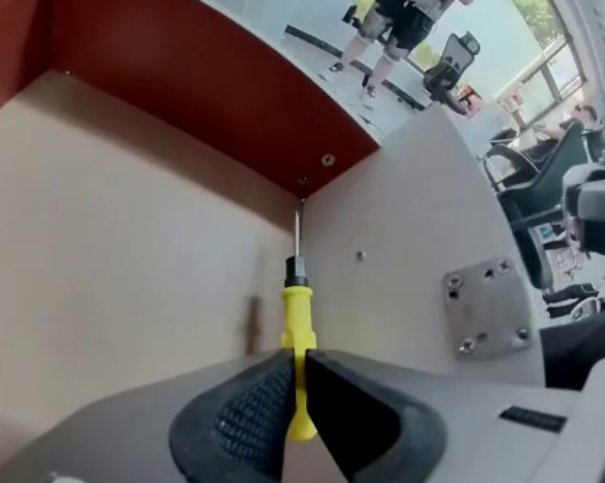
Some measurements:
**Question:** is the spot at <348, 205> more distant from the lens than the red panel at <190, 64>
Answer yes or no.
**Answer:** Yes.

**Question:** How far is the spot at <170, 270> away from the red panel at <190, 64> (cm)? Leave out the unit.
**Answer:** 13.8

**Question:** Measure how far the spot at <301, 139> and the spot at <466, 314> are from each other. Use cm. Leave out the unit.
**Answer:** 16.2

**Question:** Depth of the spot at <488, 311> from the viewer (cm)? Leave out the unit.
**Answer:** 7.3

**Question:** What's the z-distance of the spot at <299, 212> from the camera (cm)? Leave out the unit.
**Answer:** 22.3

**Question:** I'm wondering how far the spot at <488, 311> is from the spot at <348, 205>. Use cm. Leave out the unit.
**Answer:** 12.3

